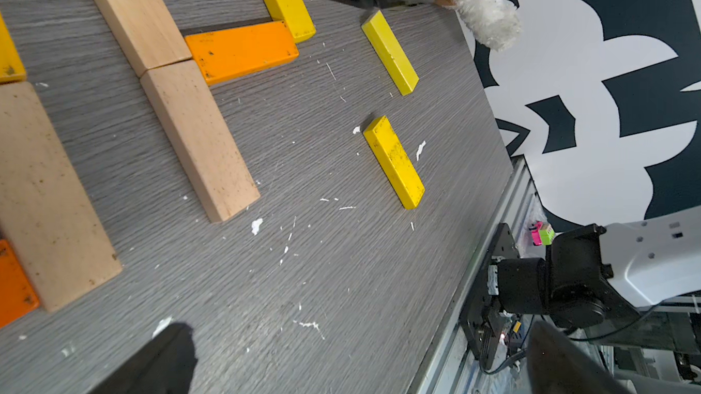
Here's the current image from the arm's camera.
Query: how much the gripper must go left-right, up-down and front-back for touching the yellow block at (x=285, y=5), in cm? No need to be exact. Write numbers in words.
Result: five centimetres left, then six centimetres up, then twenty-four centimetres forward
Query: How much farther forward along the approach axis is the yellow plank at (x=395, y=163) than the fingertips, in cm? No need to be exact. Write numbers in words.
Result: twenty-four centimetres
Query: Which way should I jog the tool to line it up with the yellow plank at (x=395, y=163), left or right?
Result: right
